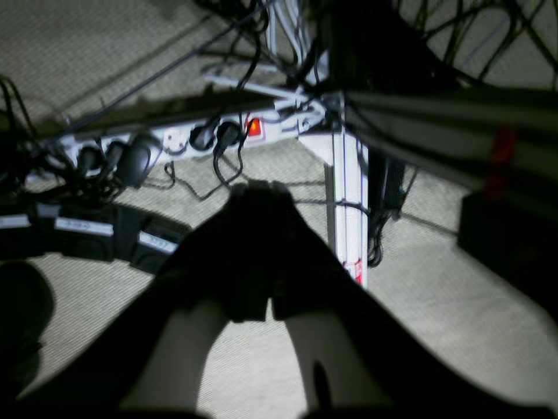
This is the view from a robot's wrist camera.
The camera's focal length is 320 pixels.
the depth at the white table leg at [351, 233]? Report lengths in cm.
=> Depth: 63.3 cm.
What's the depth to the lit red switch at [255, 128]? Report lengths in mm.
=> About 500 mm.
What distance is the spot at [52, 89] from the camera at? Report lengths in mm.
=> Approximately 498 mm.
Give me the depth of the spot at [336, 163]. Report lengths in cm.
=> Around 58.0 cm.
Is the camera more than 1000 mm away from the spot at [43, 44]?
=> No
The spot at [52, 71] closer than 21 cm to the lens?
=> No
